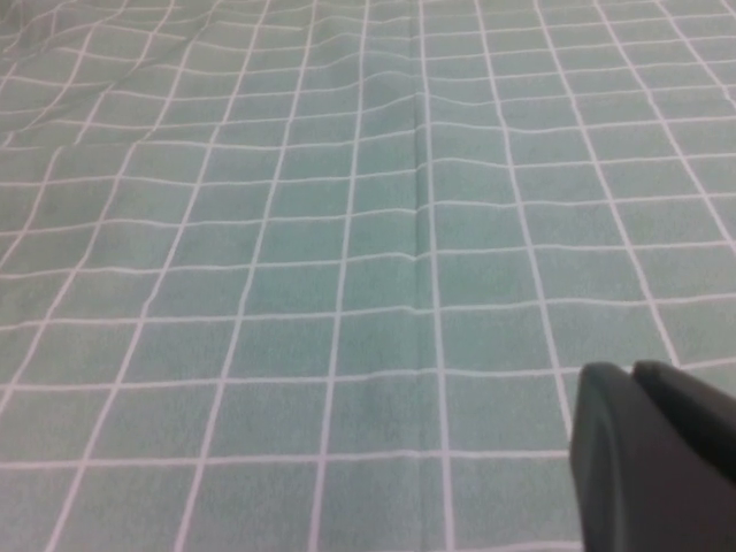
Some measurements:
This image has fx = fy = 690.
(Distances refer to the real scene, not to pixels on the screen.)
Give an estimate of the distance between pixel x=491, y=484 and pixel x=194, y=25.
Looks like 48.9 cm.
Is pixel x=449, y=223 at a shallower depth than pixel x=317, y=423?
no
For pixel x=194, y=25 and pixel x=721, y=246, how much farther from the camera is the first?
Depth difference is 27.5 cm.
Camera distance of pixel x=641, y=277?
Roughly 30.2 cm from the viewpoint.
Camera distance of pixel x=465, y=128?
Close to 41.3 cm.
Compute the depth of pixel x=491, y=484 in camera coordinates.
Maybe 23.3 cm.
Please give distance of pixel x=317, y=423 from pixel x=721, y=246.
19.7 cm or so.
